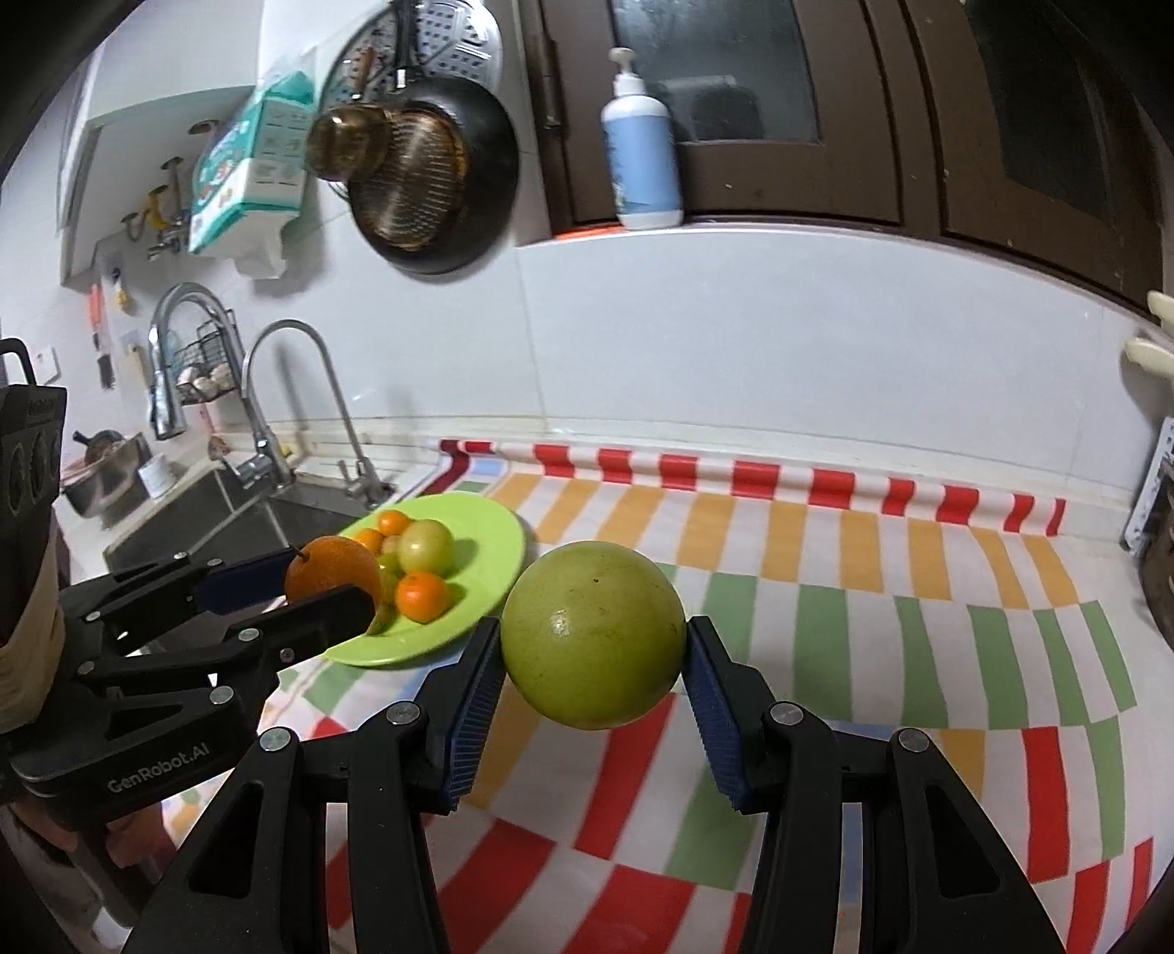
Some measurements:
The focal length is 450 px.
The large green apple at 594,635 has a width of 0.045 m.
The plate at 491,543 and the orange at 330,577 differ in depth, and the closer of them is the orange.
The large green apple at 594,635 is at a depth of 0.093 m.
